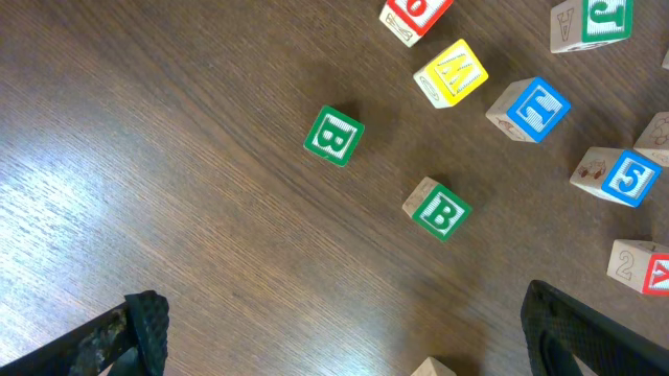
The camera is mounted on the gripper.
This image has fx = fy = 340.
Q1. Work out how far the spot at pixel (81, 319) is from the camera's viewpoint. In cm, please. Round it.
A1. ~27 cm

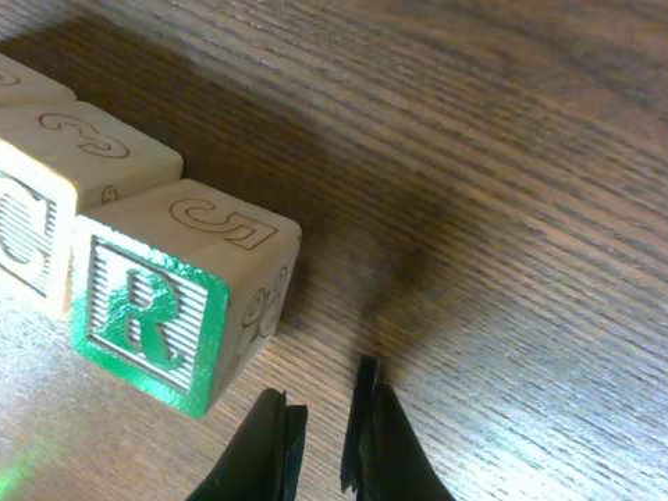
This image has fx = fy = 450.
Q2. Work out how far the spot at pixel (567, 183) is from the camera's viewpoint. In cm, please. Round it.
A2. ~8 cm

